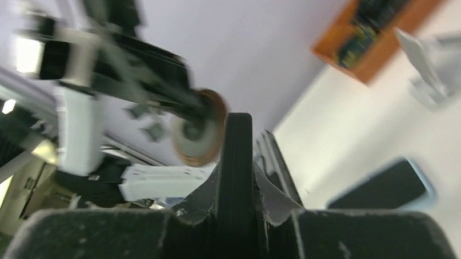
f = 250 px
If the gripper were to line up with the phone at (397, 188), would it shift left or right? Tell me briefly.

Relative to the gripper, the phone at (397, 188) is on the right.

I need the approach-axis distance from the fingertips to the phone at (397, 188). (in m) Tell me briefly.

To be level with the phone at (397, 188), the gripper must still advance 0.07 m.

